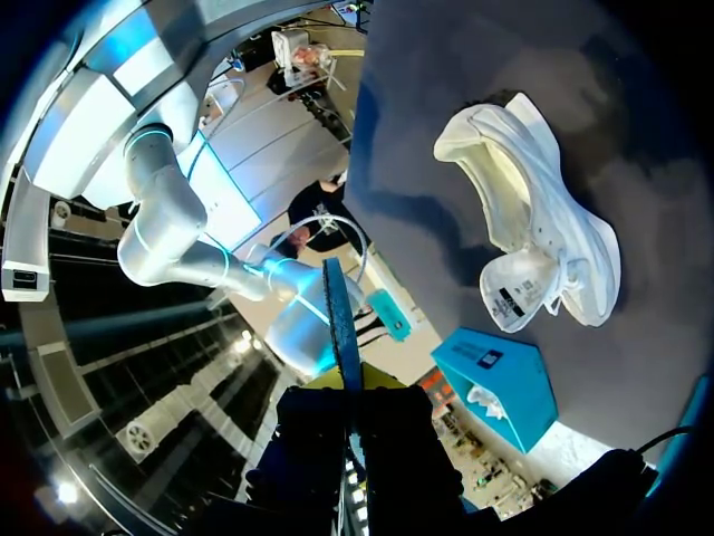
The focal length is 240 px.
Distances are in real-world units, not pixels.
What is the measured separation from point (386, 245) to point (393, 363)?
1.956 meters

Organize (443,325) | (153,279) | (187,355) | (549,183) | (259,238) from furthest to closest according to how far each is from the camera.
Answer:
(187,355), (259,238), (443,325), (153,279), (549,183)

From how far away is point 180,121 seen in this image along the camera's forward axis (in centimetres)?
33.3

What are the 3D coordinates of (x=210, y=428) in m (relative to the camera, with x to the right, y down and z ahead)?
(-2.776, 2.961, 3.159)

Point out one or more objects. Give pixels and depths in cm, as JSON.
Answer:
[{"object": "insole", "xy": [340, 324], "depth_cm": 9.6}]

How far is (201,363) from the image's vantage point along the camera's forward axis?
4.152 meters

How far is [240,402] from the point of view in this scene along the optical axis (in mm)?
4490

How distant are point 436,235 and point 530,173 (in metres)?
0.383

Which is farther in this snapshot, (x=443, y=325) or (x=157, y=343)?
(x=157, y=343)

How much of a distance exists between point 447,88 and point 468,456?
323.66 inches

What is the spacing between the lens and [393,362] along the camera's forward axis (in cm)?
247.8

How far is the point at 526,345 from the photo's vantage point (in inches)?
15.97

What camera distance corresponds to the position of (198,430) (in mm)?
2851

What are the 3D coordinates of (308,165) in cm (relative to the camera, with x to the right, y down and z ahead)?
(-46.7, -107.7, 215.8)

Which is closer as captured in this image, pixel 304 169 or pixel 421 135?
pixel 421 135

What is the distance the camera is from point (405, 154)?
0.415 metres

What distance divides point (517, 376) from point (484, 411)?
1.168 ft

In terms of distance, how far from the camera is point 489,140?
0.482 feet
